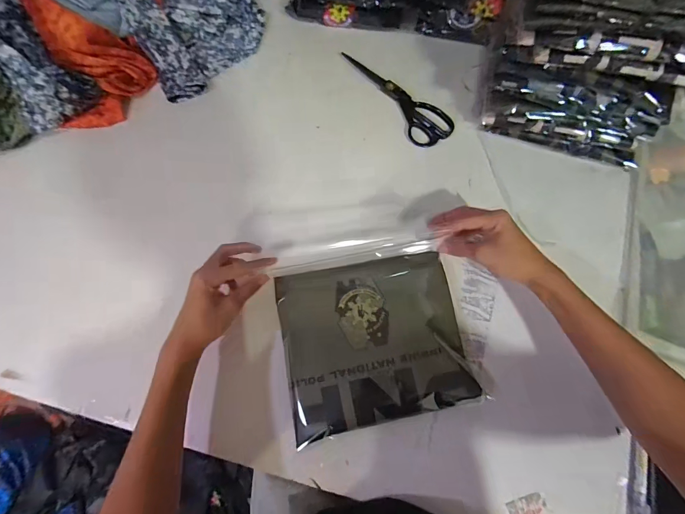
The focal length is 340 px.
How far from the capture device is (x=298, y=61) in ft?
1.993

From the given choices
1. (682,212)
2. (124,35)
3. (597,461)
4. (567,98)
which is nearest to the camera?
(597,461)

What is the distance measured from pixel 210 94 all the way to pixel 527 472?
28.33 inches

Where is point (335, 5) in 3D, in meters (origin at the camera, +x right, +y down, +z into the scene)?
(-0.012, -0.456, 0.617)

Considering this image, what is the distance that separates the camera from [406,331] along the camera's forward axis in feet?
1.382

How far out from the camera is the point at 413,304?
0.439 meters

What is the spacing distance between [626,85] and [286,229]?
0.484 meters

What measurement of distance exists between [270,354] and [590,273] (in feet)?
1.490

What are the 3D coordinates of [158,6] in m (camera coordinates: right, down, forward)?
(-0.322, -0.439, 0.595)

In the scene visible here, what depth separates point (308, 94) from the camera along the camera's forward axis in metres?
0.588

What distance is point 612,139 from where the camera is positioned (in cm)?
49.7

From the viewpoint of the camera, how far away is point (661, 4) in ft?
1.142

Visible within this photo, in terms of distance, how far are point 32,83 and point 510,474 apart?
2.757ft

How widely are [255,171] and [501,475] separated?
531mm

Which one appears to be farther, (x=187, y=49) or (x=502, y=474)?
(x=187, y=49)

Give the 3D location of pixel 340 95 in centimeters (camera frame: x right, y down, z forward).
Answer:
(-0.4, -27.9, 58.8)

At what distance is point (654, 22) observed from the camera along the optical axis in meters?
0.369

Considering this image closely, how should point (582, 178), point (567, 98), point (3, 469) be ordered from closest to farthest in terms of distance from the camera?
1. point (567, 98)
2. point (582, 178)
3. point (3, 469)

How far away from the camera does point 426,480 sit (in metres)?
0.391

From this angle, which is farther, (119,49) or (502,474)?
(119,49)

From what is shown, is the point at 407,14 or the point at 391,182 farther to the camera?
the point at 407,14

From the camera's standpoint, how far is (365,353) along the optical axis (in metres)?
0.413

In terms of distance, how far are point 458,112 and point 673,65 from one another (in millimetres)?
259
